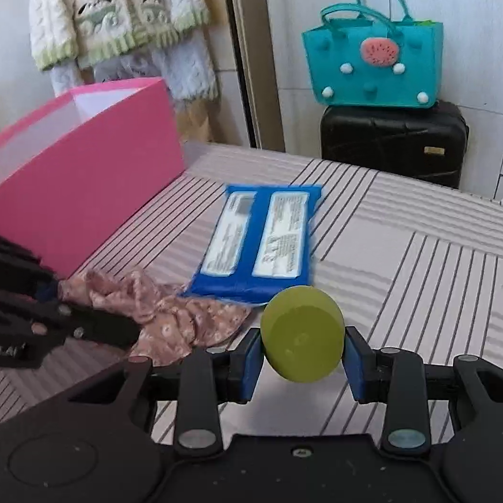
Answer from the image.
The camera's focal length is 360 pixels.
> Suppose one were moved onto the camera's line of sight to the other, both keeping their distances. Which of the wipes pack or the green sponge would be blocked?
the wipes pack
> Bucketing x into two bins where bin 0 is the left half, which does the pink box at (x=83, y=174) fall in, column 0 or column 1?
column 0
